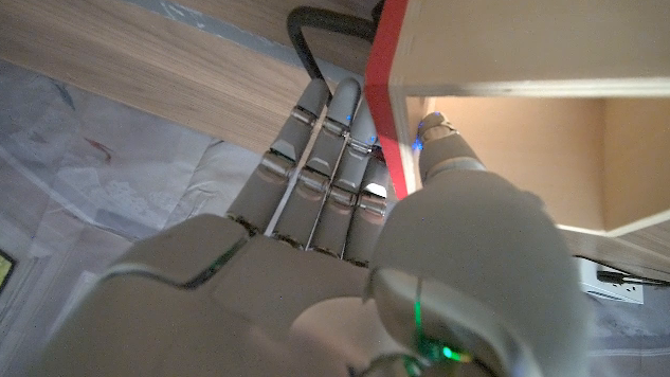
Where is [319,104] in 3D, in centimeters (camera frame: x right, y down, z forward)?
(-0.8, -4.1, 12.5)

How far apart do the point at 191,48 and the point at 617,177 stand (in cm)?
33.6

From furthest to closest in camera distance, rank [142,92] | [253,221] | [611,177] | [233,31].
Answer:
[142,92] > [233,31] > [611,177] > [253,221]

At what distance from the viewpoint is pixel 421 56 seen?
72 mm

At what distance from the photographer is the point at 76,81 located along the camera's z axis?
0.403m

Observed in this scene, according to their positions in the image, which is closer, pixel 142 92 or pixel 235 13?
pixel 235 13

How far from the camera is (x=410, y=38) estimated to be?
7.6 cm

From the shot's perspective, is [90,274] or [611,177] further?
[90,274]

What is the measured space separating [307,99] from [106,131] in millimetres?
486

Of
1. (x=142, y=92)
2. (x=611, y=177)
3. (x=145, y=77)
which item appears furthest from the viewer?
(x=142, y=92)

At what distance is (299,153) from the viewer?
0.115 meters

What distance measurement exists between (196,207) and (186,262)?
1.319 ft

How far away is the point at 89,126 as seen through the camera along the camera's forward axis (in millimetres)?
414

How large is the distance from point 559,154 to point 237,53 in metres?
0.260

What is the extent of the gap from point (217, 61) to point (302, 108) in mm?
180

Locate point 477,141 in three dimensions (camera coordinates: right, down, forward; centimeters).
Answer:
(9.5, -2.9, 15.6)

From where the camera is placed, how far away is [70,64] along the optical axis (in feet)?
1.153

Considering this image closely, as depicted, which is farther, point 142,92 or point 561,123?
point 142,92

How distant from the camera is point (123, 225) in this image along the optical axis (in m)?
0.384

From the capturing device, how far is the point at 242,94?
0.936 ft

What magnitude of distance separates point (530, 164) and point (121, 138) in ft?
1.874

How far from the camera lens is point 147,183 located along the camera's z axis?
40.7 centimetres

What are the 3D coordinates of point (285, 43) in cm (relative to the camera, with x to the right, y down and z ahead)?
(-4.1, -10.9, 19.7)
